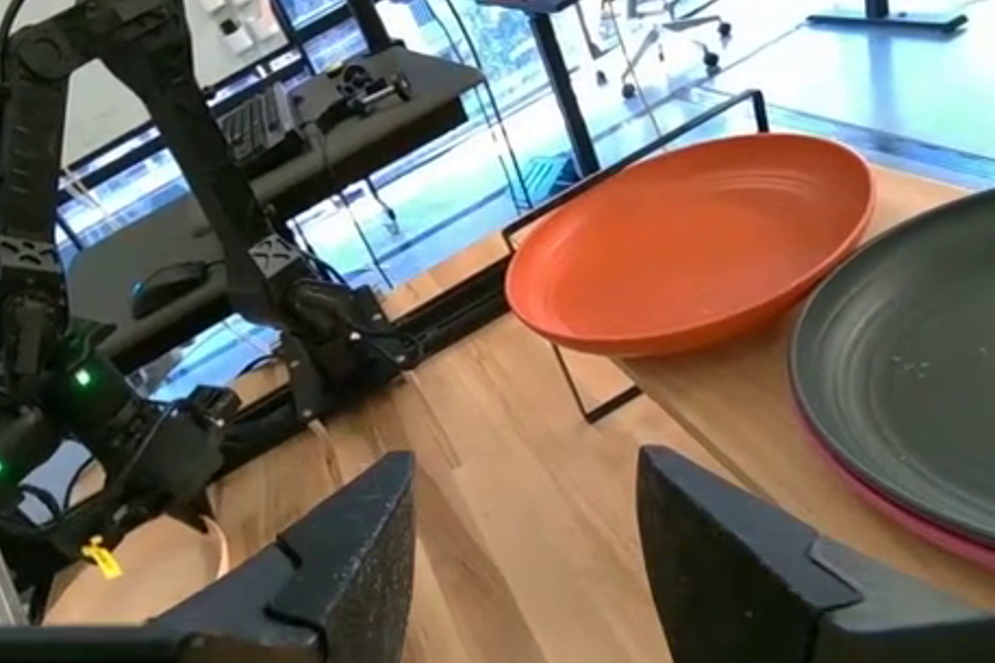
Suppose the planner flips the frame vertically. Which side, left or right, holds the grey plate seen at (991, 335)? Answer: right
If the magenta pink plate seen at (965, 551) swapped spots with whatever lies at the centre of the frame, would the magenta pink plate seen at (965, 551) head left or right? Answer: left
